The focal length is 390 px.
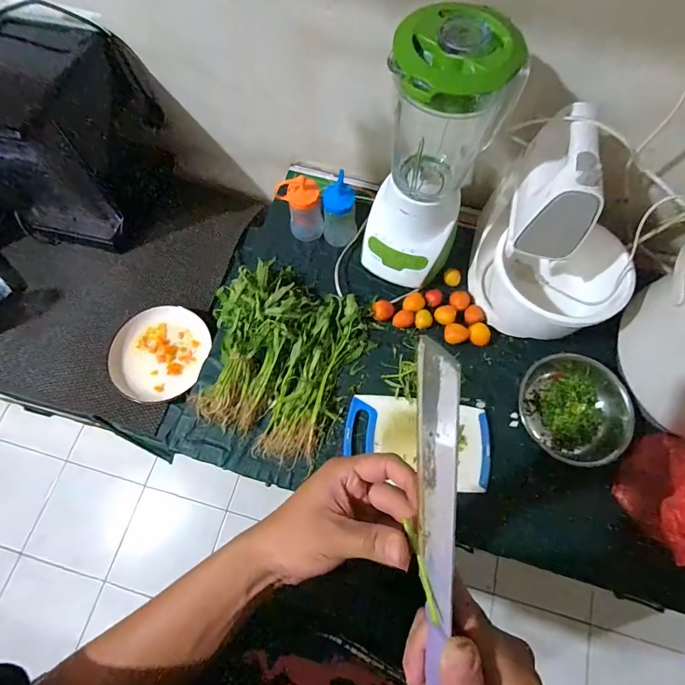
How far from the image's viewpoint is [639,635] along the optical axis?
1214mm

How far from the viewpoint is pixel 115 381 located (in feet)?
2.503

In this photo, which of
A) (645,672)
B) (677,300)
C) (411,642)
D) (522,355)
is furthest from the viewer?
(645,672)

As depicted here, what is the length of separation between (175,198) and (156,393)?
19.60 inches

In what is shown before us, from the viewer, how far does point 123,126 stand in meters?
0.816

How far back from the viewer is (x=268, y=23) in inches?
27.57

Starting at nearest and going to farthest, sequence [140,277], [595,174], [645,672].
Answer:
[595,174] < [140,277] < [645,672]

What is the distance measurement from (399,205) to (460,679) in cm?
59.7

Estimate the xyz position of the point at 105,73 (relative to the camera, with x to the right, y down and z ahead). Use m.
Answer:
(-0.452, -0.512, 0.751)

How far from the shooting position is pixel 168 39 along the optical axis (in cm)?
71.0

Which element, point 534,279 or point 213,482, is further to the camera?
point 213,482

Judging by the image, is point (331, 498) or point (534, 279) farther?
point (534, 279)

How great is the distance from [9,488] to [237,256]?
127.4 centimetres

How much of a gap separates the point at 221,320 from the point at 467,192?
562 millimetres

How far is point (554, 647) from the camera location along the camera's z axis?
121.8 centimetres

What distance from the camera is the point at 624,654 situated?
1208mm

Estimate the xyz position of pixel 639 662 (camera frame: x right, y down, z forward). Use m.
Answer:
(0.906, 0.978, 1.201)

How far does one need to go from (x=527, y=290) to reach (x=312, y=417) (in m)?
0.467

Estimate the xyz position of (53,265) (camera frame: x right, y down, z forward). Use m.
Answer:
(-0.663, -0.178, 0.904)

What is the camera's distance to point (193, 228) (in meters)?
1.010

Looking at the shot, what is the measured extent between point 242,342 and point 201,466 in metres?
0.961

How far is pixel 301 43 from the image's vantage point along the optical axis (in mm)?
721
